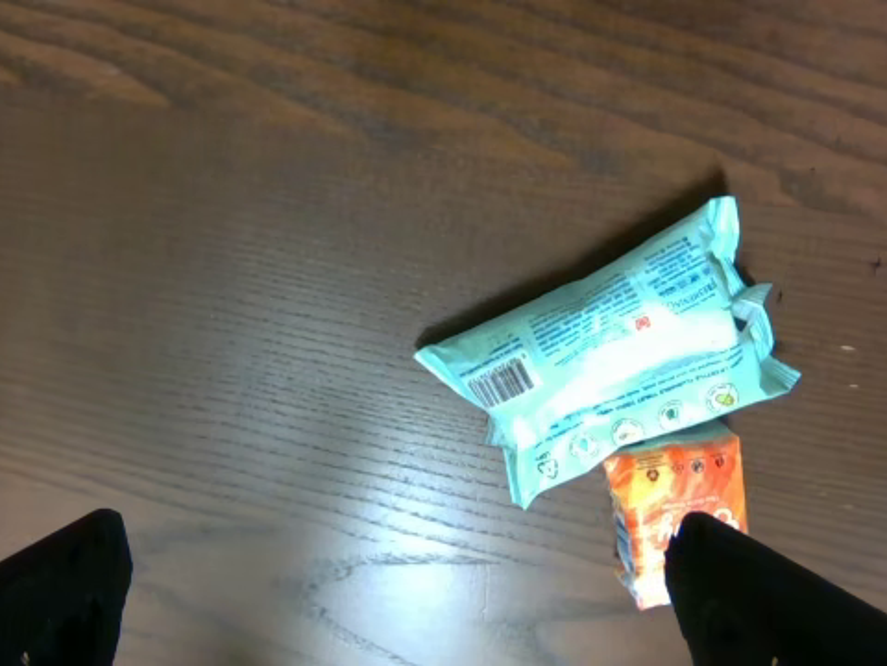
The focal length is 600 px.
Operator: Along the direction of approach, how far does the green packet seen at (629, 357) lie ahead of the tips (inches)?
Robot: 5.2 in.
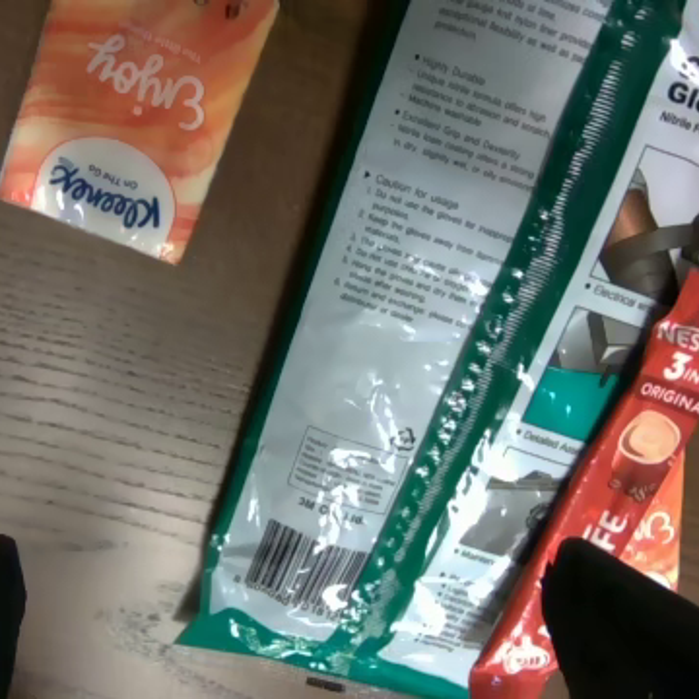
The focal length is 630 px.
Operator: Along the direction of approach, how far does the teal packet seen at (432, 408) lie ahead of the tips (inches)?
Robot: 3.9 in.
